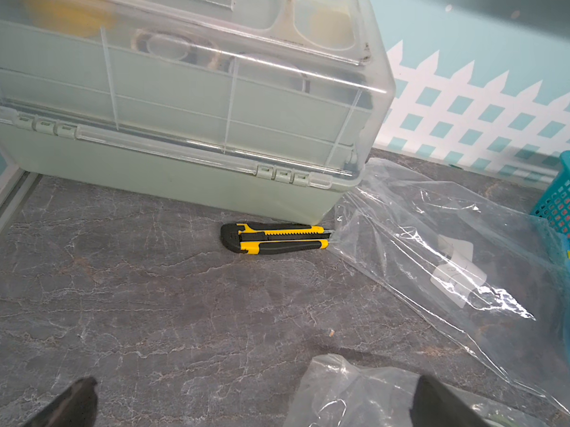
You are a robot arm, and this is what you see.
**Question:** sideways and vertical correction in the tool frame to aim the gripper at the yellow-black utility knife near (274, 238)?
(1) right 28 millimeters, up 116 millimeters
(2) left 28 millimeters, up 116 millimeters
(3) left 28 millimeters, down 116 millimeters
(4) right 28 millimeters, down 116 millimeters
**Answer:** (4) right 28 millimeters, down 116 millimeters

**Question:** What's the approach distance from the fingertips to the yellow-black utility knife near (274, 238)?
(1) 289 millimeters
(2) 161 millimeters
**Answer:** (1) 289 millimeters

